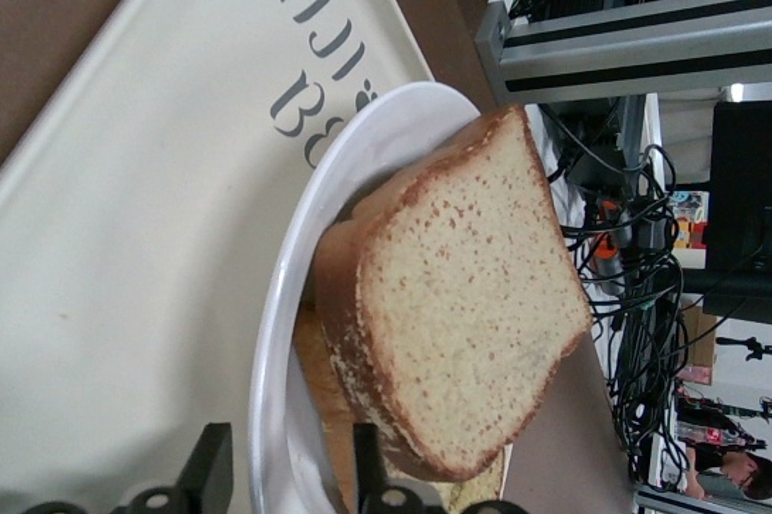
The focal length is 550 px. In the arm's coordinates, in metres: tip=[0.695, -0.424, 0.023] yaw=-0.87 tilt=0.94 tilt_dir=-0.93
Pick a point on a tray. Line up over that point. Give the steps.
Tray: at (82, 298)
Going straight down, the gripper lands at: (291, 454)
Error right in the image ≈ -0.046 m
Error up in the image ≈ 0.054 m
Image right, in the arm's axes = (cos(yaw), sin(yaw)) = (cos(-0.87), sin(-0.87)) = (0.645, -0.764)
Image up, in the arm's axes = (-sin(yaw), cos(yaw)) = (0.764, 0.645)
Move = error right × image right + error up × image up = -0.046 × (0.645, -0.764) + 0.054 × (0.764, 0.645) = (0.012, 0.070) m
New position = tip + move = (0.695, -0.424) + (0.012, 0.070) = (0.707, -0.354) m
Distance to move = √(0.012² + 0.070²) = 0.071 m
Lined up before the move (within 0.02 m)? 0.071 ≥ 0.02, so no
